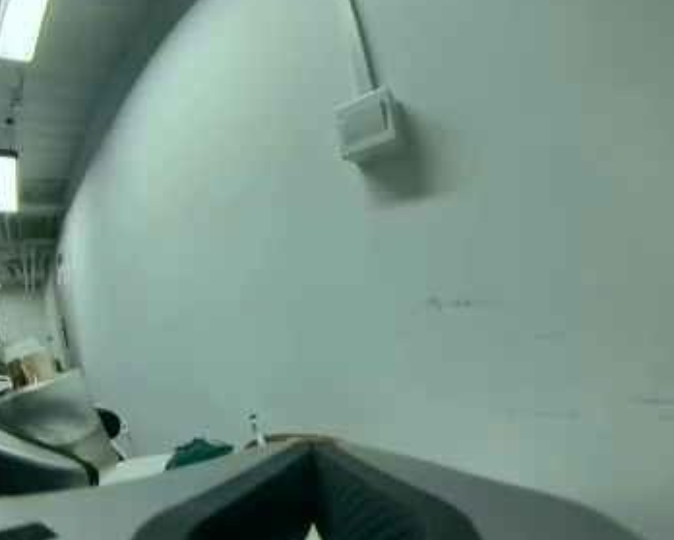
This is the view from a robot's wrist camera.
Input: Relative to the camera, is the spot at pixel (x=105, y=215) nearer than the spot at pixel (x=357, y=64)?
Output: no
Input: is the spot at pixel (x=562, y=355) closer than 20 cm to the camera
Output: no
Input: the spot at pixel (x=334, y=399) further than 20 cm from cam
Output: yes
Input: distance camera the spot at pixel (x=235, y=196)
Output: 63.5 cm
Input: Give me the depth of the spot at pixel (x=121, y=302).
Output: 115.0 cm
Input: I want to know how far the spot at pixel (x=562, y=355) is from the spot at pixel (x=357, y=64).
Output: 52.4 cm
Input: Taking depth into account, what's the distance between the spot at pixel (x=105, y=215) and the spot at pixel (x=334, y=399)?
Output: 157.1 cm
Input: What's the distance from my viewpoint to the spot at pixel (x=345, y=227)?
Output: 47.7 cm
